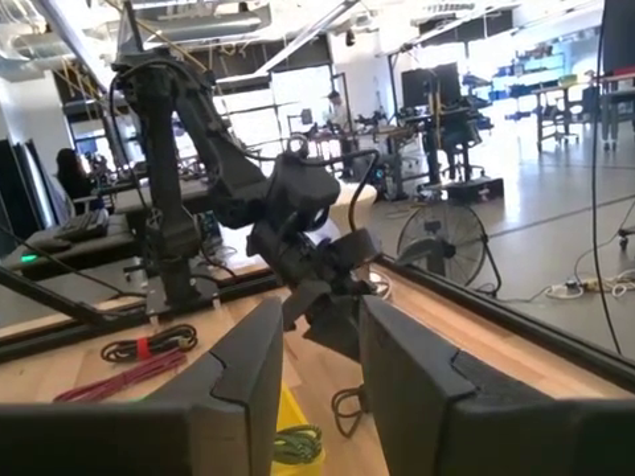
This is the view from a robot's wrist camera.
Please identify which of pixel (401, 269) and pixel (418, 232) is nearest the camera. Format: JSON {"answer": "pixel (401, 269)"}
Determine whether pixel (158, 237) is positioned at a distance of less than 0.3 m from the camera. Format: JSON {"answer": false}
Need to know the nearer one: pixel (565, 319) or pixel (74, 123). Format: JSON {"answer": "pixel (565, 319)"}
